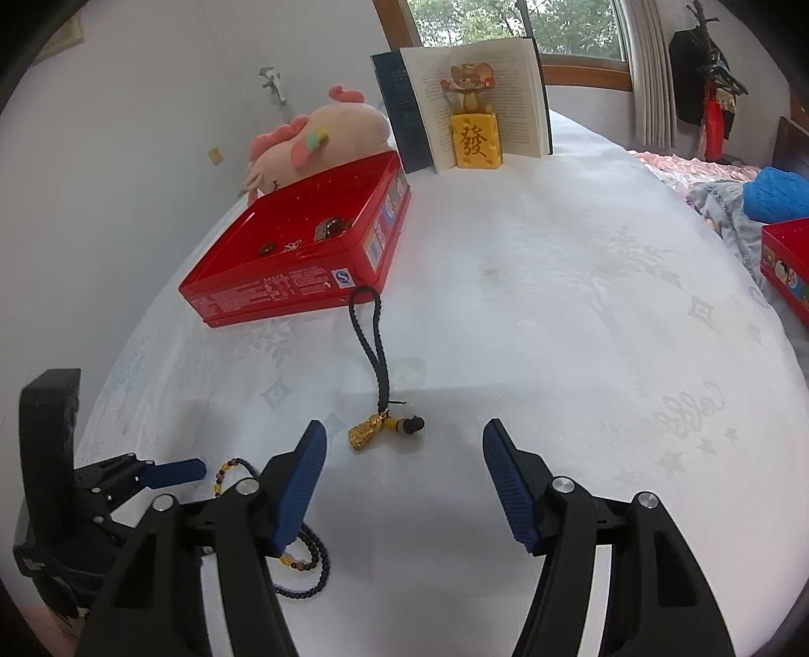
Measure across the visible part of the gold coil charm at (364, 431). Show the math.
Actual size: about 3.0 cm
Edges: (350, 444), (387, 412)
Size in the image = sqrt((387 - 350)^2 + (444 - 412)^2) = 49 px
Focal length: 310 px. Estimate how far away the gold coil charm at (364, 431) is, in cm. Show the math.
Depth = focal length * actual size / size in the image = 310 * 3.0 / 49 = 19.0 cm
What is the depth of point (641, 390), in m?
0.144
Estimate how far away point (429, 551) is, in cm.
13.1
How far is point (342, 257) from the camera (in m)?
0.235
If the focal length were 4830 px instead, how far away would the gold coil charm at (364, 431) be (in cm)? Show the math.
Depth = focal length * actual size / size in the image = 4830 * 3.0 / 49 = 295.7 cm
